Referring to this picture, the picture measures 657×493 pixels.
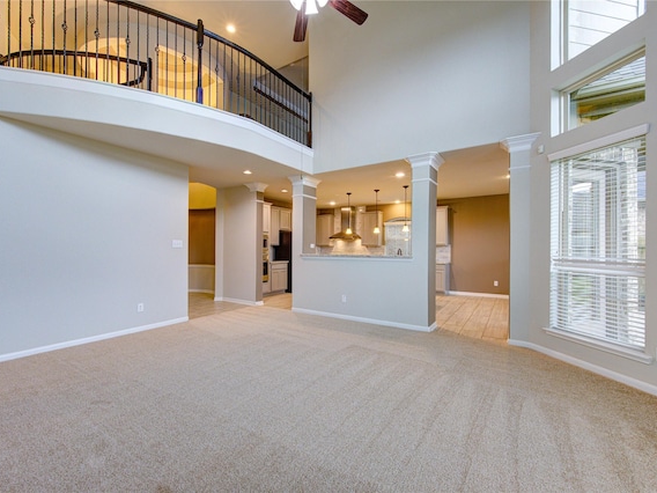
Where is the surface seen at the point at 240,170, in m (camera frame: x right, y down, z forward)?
(-1.58, -1.35, 5.15)

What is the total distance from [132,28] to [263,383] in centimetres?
698

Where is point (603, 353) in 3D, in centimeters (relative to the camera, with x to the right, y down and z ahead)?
(268, 104, 287)

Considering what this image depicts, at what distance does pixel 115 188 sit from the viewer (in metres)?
3.89

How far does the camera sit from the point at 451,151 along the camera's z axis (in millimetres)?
4183

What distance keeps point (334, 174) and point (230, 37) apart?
12.5ft

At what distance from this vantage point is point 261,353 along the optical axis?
10.9 feet

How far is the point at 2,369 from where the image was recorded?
282 centimetres

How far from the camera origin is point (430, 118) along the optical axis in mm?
4270

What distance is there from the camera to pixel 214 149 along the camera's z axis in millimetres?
4042

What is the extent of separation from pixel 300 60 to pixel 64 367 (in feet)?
23.4

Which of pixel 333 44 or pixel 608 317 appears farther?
pixel 333 44

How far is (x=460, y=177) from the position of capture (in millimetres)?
5765

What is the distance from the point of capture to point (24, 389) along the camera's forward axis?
8.00ft

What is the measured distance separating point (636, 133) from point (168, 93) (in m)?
7.60

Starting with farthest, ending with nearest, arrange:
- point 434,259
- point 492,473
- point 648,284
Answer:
point 434,259 > point 648,284 > point 492,473

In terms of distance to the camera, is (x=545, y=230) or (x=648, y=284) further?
(x=545, y=230)

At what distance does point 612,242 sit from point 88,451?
4516 mm

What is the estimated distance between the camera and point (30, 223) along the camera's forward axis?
3.21 metres

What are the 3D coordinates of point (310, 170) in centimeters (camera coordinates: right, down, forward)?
(-34, -142, 544)

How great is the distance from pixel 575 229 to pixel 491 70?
2.32 metres

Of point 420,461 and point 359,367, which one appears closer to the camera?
point 420,461

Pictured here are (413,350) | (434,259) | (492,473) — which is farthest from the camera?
(434,259)
